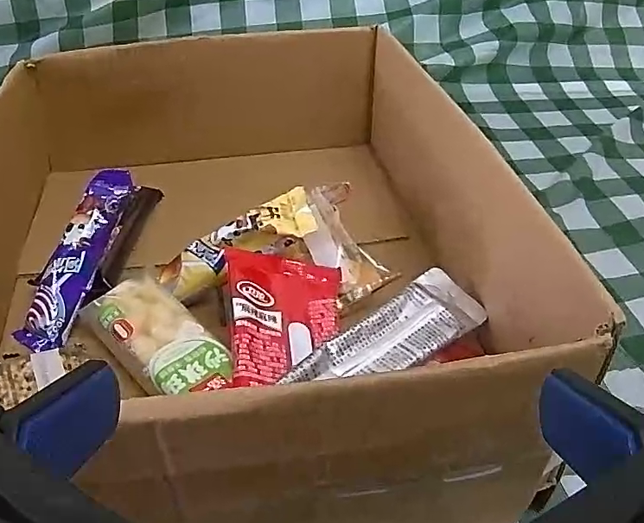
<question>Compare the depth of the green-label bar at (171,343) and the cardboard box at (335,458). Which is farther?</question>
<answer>the green-label bar</answer>
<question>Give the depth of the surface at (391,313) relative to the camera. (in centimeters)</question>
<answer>approximately 31.1 centimeters</answer>
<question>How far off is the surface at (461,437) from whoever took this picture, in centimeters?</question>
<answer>approximately 21.8 centimeters</answer>
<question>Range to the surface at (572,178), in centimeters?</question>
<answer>approximately 53.2 centimeters</answer>
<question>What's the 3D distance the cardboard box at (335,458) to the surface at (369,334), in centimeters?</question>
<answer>approximately 9.7 centimeters</answer>
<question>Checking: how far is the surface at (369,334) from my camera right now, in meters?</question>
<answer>approximately 0.301 meters</answer>
